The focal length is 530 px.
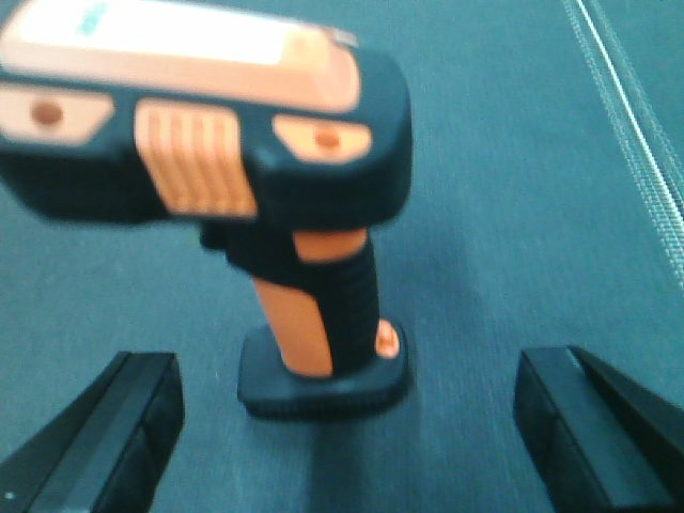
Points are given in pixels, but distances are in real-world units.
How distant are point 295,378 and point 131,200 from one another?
13.7 cm

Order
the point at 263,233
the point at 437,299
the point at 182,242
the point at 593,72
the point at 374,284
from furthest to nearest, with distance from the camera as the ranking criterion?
1. the point at 593,72
2. the point at 182,242
3. the point at 437,299
4. the point at 374,284
5. the point at 263,233

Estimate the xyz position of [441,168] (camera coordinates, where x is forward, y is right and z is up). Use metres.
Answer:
(0.350, 0.066, 0.047)

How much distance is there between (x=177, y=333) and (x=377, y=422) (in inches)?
4.68

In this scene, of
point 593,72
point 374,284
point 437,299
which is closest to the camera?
point 374,284

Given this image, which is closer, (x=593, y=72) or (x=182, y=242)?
(x=182, y=242)

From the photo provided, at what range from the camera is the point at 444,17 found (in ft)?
1.597

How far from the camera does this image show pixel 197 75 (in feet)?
0.392

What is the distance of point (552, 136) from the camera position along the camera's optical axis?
357 millimetres

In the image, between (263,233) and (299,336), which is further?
(299,336)

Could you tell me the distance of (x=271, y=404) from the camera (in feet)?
0.764

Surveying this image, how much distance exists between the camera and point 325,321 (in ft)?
0.644

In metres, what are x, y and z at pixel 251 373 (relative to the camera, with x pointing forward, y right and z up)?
(0.239, -0.041, -0.061)

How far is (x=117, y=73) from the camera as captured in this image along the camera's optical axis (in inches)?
4.51

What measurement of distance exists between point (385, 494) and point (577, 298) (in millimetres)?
136

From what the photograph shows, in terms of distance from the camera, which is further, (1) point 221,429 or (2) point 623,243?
(2) point 623,243

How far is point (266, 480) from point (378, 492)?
4.9 cm

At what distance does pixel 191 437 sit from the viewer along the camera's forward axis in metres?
0.246

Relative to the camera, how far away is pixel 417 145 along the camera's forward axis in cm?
36.9

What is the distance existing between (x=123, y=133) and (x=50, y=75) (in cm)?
1.9

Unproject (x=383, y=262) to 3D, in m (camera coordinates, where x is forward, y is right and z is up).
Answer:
(0.302, 0.023, -0.013)

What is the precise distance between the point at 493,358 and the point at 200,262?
0.176 metres

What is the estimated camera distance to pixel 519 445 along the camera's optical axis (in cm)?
22.7
